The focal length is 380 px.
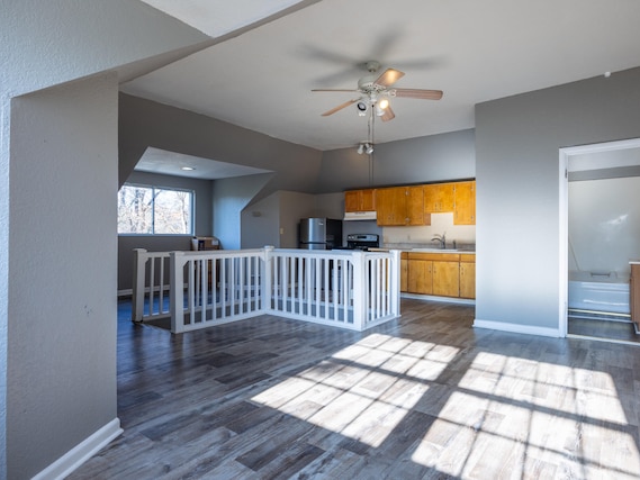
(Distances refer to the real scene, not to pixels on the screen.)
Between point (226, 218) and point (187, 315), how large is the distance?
11.3 ft

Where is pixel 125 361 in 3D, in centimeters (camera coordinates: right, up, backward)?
(-172, -107, -336)

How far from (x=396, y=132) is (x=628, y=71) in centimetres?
292

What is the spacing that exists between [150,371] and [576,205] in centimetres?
638

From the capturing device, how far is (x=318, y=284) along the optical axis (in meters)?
4.88

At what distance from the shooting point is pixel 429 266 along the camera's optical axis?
659cm

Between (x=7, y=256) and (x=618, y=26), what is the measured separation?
4.15 metres

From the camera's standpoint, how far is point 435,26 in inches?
113

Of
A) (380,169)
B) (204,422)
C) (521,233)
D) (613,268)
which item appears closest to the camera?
(204,422)

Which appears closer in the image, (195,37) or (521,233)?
(195,37)

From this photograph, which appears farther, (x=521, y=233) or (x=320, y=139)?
(x=320, y=139)

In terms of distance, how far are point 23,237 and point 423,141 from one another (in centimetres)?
574

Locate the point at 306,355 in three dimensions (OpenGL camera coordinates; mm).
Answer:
(-123, -1068, -3491)

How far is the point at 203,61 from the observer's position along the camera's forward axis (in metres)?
3.52

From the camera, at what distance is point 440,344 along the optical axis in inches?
152

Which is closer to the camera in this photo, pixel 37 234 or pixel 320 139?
pixel 37 234

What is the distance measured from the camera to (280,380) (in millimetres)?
2895

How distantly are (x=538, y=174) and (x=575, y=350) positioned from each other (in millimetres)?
1878

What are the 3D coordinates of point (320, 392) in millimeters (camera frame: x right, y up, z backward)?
(1, -1078, -2668)

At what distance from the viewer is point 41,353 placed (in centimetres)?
165

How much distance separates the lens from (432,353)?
355 cm

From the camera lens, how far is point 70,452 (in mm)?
1794

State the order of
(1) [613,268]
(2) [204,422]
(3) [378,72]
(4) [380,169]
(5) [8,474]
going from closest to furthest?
(5) [8,474]
(2) [204,422]
(3) [378,72]
(1) [613,268]
(4) [380,169]
